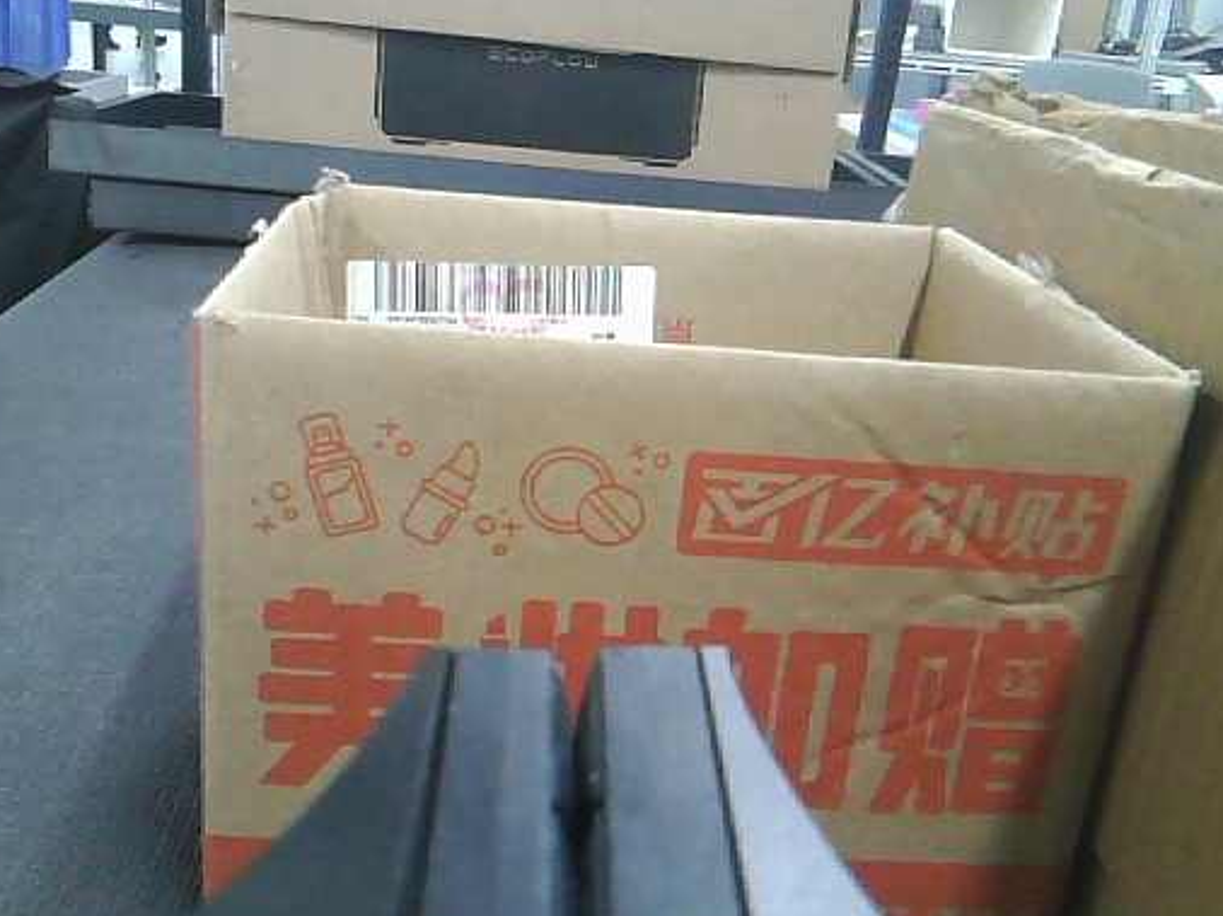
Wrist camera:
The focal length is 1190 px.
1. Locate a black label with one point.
540,97
